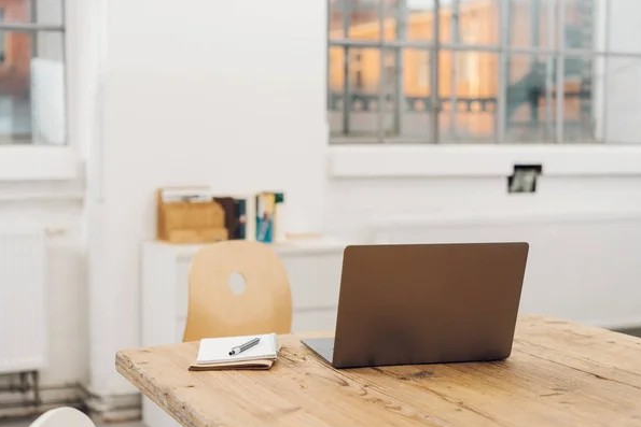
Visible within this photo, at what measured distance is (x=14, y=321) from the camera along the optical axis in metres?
4.34

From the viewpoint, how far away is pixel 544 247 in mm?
5538

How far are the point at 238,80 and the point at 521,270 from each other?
272 cm

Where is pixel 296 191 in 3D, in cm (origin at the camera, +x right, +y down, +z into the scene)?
(-12, -10, 485)

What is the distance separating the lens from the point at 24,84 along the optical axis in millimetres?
4673

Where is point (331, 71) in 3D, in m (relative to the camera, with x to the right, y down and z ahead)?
(0.06, -0.76, 5.35)

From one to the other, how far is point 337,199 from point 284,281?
74.8 inches

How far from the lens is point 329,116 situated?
5360mm

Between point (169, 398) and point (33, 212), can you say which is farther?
point (33, 212)

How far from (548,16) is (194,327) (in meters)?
3.72

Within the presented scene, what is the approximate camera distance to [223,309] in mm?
3092

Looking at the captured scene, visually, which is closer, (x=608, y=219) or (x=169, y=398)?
(x=169, y=398)

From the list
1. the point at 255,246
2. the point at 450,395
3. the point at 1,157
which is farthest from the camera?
the point at 1,157

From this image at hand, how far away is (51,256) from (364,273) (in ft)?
9.27

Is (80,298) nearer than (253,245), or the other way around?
(253,245)

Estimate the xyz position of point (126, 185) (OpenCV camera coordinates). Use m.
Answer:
(-0.87, -0.13, 4.46)

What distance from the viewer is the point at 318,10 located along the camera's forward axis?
4848mm

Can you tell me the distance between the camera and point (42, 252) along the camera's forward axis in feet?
14.3

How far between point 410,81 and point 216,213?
1678mm

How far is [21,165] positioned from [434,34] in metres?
2.42

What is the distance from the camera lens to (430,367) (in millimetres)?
2181

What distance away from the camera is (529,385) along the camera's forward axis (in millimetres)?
2052

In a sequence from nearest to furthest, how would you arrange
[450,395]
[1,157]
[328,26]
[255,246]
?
[450,395]
[255,246]
[1,157]
[328,26]
